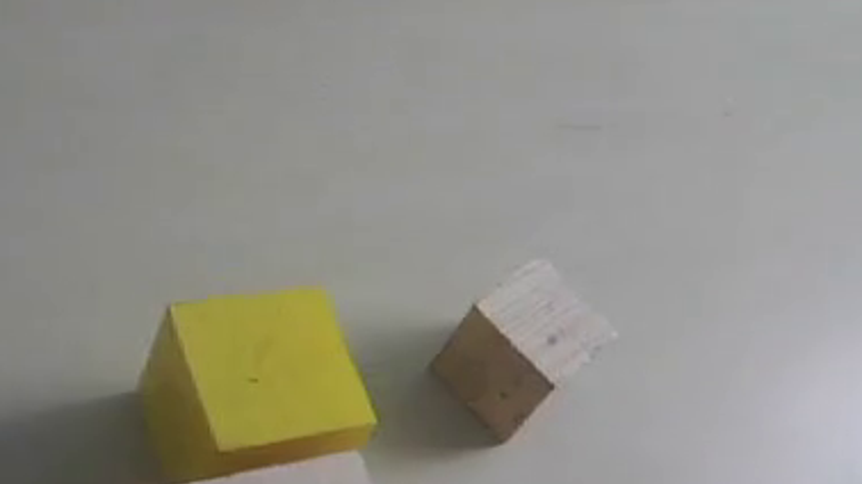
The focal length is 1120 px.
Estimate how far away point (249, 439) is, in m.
0.366
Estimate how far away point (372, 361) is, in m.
0.484
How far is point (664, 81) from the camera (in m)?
0.688
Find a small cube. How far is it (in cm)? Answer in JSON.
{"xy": [530, 334], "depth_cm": 46.0}
